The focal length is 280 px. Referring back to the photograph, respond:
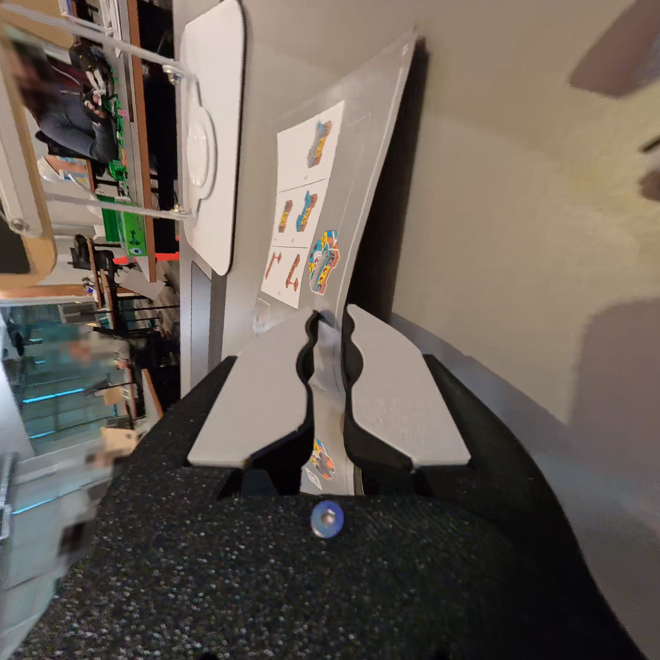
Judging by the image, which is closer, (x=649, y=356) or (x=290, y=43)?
(x=649, y=356)

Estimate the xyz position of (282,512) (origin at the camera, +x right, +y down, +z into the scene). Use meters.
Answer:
(-0.009, 0.033, 0.051)

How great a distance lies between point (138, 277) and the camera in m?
3.60

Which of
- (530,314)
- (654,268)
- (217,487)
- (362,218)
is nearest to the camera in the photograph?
(217,487)

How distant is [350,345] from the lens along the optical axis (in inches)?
4.07

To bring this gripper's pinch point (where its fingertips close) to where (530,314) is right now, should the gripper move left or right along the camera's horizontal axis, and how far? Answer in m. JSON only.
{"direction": "right", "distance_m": 0.075}

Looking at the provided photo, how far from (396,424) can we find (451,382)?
0.082 ft

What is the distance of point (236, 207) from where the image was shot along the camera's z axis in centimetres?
27.1

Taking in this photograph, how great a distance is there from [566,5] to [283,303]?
159mm

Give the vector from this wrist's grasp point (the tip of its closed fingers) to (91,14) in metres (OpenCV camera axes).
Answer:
(-1.173, -1.546, 1.221)

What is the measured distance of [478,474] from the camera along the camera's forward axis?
0.06 m

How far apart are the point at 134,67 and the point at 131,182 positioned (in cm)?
53.0

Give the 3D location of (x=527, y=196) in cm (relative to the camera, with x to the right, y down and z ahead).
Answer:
(7.0, -4.7, 9.8)

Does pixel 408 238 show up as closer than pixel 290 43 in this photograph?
Yes

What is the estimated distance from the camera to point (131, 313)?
4877mm

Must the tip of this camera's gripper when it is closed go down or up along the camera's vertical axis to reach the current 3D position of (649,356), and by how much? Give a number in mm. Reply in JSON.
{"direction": "down", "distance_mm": 17}

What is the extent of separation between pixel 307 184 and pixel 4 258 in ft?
1.10

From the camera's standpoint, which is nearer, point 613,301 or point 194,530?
point 194,530

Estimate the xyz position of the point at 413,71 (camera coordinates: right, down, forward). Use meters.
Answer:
(0.037, -0.113, 0.121)

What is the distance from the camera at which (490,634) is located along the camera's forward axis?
0.124ft

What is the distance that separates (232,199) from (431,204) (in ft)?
0.69

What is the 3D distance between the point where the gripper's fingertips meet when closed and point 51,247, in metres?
0.34

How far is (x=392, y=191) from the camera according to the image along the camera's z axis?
138 mm

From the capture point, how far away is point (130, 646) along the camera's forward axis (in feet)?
0.12

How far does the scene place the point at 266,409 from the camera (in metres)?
0.08

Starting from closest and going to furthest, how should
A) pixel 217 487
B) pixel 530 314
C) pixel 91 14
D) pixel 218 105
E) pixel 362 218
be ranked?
1. pixel 217 487
2. pixel 530 314
3. pixel 362 218
4. pixel 218 105
5. pixel 91 14

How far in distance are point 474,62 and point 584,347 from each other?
111 mm
